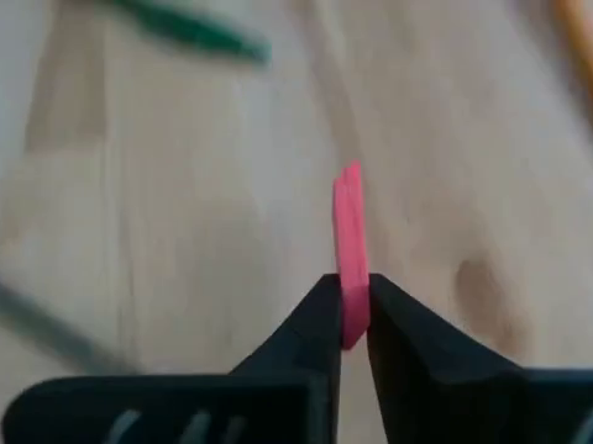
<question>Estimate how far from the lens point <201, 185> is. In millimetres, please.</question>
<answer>142 mm</answer>
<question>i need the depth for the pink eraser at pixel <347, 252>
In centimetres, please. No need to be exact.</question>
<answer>10 cm</answer>
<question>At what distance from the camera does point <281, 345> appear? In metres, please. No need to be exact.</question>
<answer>0.07 m</answer>
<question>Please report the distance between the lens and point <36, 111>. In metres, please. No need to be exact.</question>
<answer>0.16 m</answer>
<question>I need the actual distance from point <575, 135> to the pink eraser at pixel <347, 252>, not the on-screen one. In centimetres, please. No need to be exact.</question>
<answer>11 cm</answer>
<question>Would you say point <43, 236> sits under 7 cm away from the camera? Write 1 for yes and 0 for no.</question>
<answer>0</answer>
